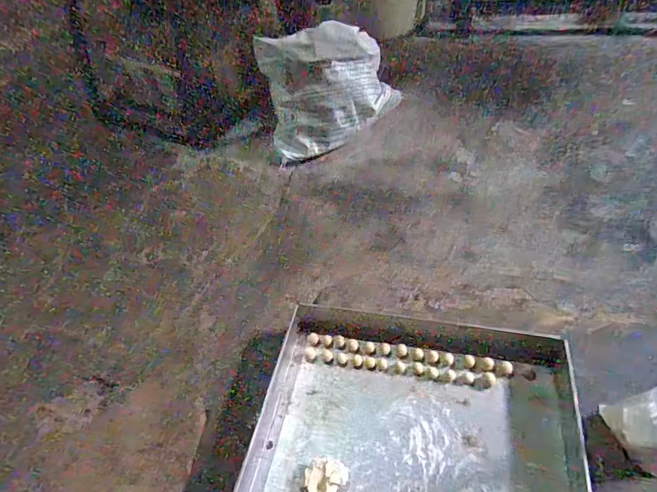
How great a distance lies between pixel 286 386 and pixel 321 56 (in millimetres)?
782

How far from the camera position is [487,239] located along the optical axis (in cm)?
94.9

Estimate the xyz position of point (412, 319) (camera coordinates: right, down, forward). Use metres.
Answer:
(0.154, 0.135, 0.806)

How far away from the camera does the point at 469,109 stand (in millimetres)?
1224

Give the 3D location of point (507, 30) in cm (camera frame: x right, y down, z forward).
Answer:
(46.9, -56.8, 115.4)

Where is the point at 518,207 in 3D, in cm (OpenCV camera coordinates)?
(43.4, -8.8, 100.4)

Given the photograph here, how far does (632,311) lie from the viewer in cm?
75.9

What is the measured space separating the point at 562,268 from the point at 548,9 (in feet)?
2.21

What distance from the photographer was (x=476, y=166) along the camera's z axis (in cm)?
109.0

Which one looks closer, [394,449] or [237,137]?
[394,449]

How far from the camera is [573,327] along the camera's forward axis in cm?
77.6

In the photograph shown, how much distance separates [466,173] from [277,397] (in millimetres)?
696

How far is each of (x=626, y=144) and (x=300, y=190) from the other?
79.0cm

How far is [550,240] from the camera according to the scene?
3.108 ft

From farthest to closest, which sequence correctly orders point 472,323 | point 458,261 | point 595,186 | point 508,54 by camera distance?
1. point 508,54
2. point 595,186
3. point 458,261
4. point 472,323

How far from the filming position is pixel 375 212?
41.25 inches

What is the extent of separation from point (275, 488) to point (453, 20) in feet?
3.91

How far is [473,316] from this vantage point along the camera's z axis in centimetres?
80.0

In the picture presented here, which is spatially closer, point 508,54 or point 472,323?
point 472,323

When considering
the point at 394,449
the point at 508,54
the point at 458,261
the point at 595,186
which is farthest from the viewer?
the point at 508,54

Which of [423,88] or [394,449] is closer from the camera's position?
[394,449]

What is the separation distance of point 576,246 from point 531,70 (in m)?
0.51

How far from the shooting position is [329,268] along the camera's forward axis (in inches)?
37.21
